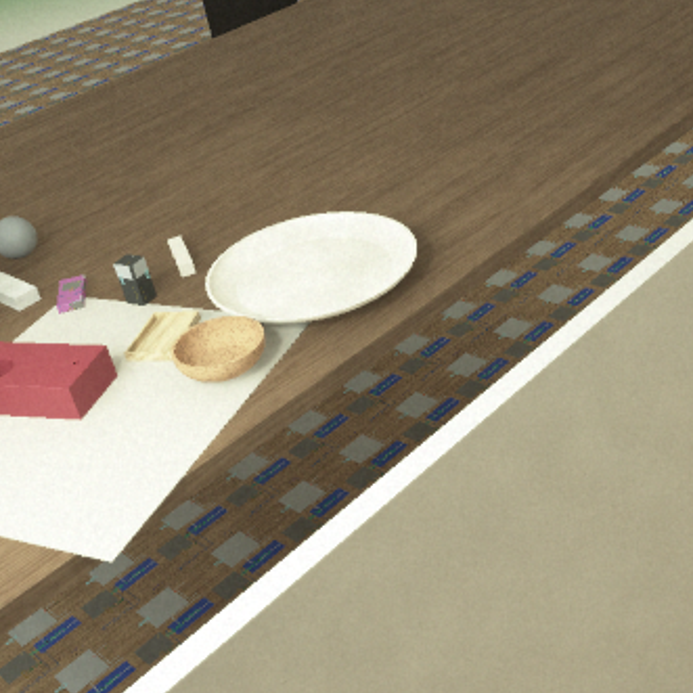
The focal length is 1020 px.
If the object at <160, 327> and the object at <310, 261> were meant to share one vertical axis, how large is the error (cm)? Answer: 18.7
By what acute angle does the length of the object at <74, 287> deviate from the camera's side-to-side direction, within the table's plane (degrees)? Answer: 80
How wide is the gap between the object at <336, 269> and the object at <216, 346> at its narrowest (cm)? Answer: 1.0
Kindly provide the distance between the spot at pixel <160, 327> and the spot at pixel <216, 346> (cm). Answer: 9.9
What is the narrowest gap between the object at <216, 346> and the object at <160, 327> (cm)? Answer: 2.0
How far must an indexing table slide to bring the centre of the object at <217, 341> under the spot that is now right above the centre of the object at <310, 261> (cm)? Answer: 18.1
